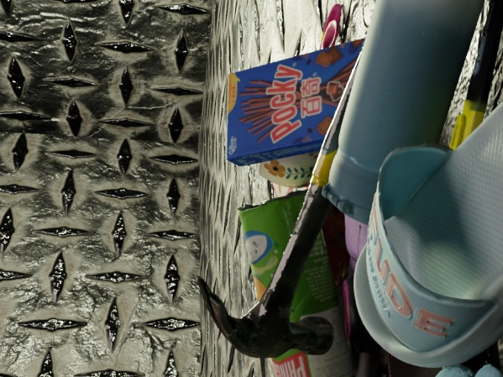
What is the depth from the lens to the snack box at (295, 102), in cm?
67.2
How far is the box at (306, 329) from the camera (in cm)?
74.9
